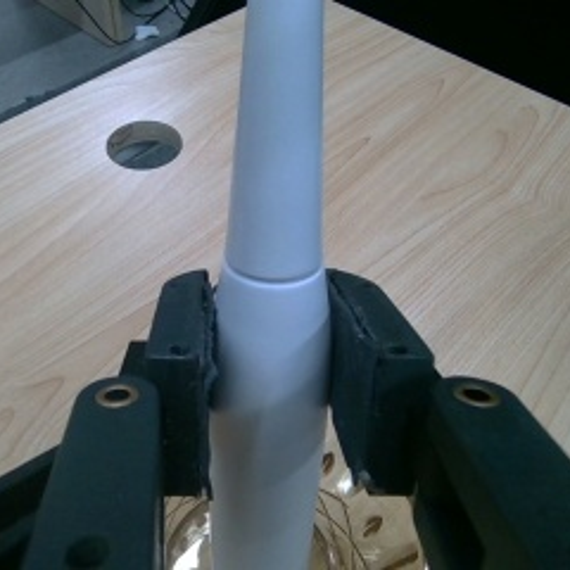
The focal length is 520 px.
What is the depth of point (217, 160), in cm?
32.9
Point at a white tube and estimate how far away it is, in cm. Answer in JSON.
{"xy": [267, 412], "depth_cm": 9.2}
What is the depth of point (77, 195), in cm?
30.9
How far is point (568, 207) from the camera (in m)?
0.307
